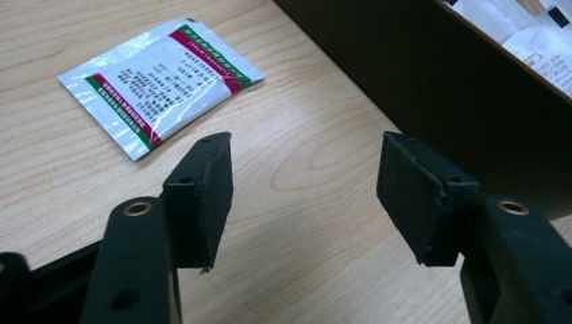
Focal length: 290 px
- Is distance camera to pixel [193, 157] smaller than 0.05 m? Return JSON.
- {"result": false}
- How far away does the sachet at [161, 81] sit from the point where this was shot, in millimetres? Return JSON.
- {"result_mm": 150}
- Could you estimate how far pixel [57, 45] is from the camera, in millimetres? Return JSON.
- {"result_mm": 163}
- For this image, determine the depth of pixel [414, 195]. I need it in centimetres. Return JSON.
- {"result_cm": 8.0}
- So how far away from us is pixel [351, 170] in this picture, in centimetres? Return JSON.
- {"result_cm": 14.5}
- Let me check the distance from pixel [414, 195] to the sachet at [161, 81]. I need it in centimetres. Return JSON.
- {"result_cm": 13.2}
